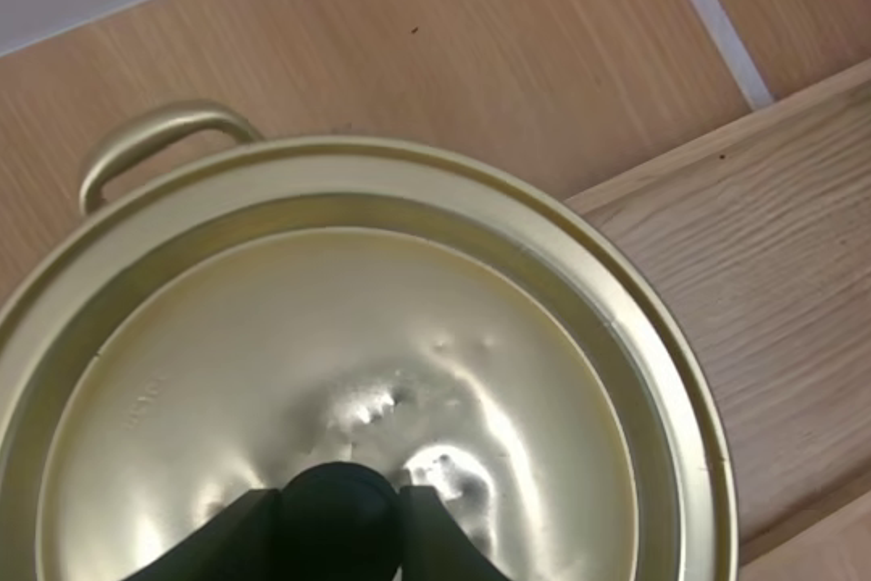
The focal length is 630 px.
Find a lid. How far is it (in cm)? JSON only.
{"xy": [291, 305], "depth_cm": 14.9}
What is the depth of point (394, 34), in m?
0.26
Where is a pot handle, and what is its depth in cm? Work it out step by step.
Pixel: (139, 137)
Opposite edges: (82, 179), (234, 113)
Size in pixels = sqrt((234 - 82)**2 + (179 - 113)**2) = 166 px
Actual size ~ 4.0 cm
Depth = focal length * actual size / size in pixels = 630 * 4.0 / 166 = 15.2 cm
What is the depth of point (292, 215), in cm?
14.8
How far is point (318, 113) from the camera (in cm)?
25.5
